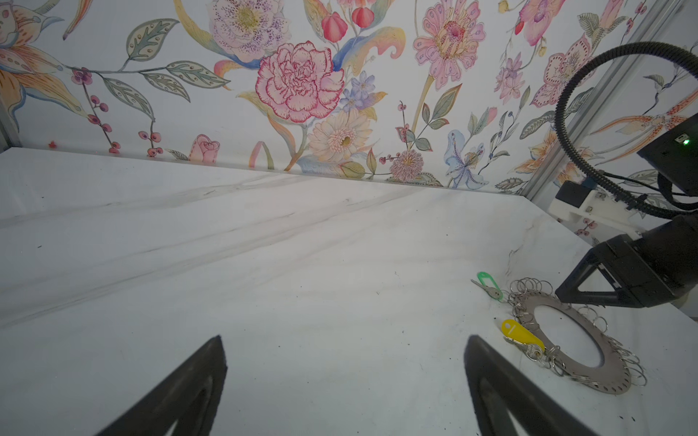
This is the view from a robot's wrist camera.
Q1. The yellow tag near 519,333 lands on which side, right or left, if the image is flipped top-to-bottom?
A1. Right.

Q2. When laying out callouts, which side of the green tag near 489,285, left or right, is farther from the gripper?
A2. Right.

Q3. Suppose the gripper grabbed at its current spot and missed the green tag near 489,285; from the camera's view, was the green tag near 489,285 to the left or right of the miss?
A3. Right.

